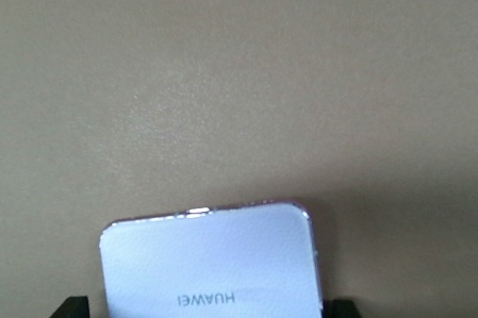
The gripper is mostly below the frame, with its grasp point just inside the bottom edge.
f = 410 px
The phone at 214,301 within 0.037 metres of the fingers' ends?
Yes.

